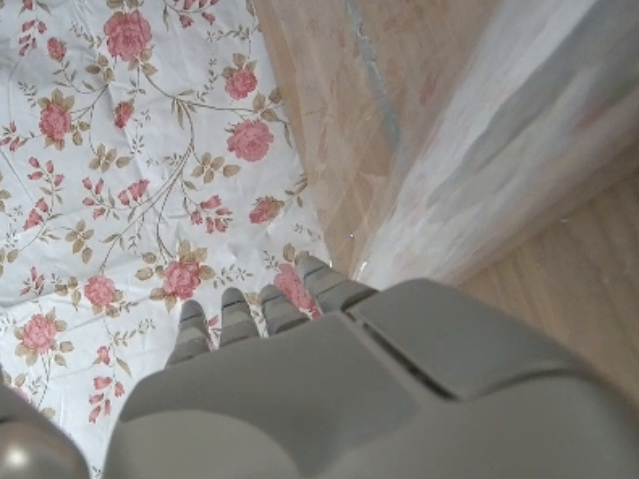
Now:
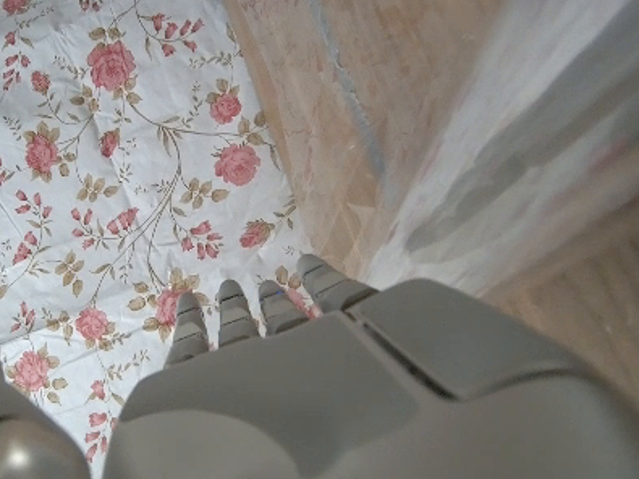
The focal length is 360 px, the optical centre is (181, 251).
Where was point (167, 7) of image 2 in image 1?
out of view
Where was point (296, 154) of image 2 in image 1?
[311, 130]
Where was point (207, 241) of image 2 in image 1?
[217, 216]
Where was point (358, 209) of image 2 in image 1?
[371, 178]
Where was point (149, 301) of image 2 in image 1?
[157, 272]
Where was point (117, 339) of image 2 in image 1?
[124, 306]
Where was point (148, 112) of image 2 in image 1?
[163, 84]
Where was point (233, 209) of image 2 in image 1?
[244, 185]
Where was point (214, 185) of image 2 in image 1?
[226, 160]
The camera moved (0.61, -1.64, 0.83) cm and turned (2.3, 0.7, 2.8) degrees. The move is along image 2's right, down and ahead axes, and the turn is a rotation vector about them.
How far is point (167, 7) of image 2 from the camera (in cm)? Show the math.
Match in image 1: out of view, so can't triangulate
Depth ~ 60.7 cm
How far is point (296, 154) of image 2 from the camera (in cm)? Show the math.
Match in image 1: (311, 130)
Lens distortion: small, but non-square pixels can throw off triangulation
Depth ~ 40.1 cm
